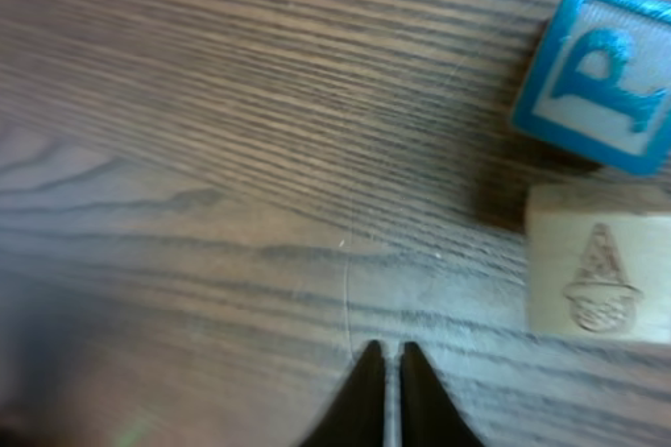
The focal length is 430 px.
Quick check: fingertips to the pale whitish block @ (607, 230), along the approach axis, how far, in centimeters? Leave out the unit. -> 0.6
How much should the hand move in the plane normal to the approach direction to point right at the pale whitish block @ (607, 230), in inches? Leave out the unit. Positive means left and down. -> [-1.8, -1.2]
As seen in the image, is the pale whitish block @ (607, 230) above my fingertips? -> yes
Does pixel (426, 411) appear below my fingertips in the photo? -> yes
